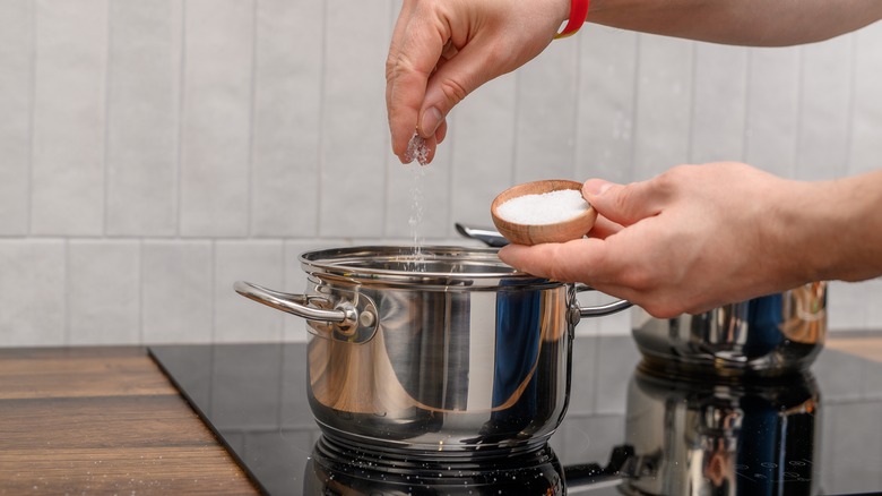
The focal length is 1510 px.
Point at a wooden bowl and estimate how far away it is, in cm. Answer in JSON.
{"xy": [542, 230], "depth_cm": 94.4}
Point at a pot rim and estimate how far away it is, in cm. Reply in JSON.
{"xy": [416, 265], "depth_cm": 110.8}
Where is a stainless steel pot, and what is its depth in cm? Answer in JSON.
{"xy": [432, 345], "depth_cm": 95.1}
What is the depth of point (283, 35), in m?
1.516
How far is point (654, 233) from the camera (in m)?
0.930
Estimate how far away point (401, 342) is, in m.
0.955
